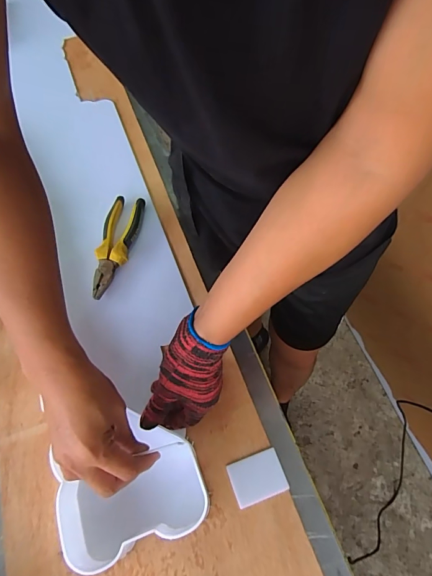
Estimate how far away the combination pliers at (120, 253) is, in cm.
60.1
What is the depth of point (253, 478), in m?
0.45
